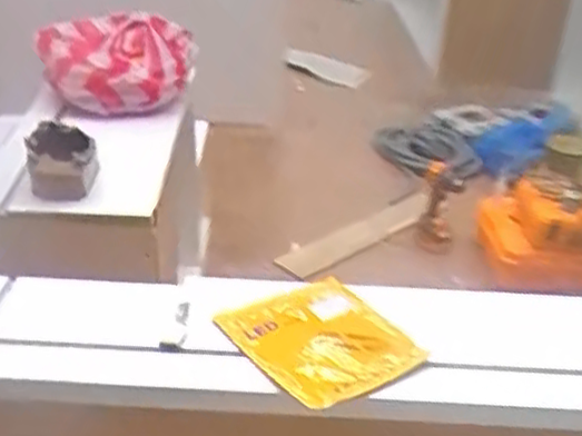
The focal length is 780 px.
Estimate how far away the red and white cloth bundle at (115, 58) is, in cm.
168.7
